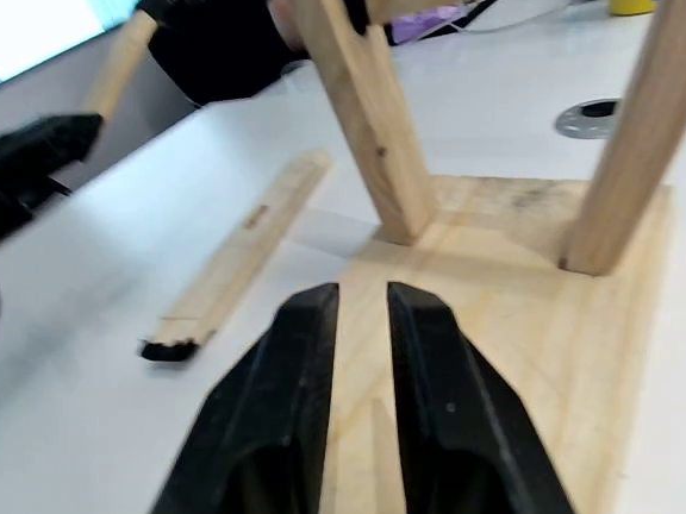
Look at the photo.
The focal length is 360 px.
Subtracting the depth of the spot at pixel (522, 307) from that of the spot at pixel (406, 231) gives 51 mm.
The distance from the spot at pixel (480, 326) to the spot at pixel (522, 307) is 19 mm.
From the viewpoint of this photo, the spot at pixel (366, 293) is 183 mm away.
The camera sees the spot at pixel (386, 85) at a depth of 179 mm.
Along the camera's viewing axis, the spot at pixel (647, 284) is 134 mm out.
The spot at pixel (480, 326) is at a depth of 145 mm.
In camera coordinates, the spot at pixel (652, 405) has a depth of 123 mm.
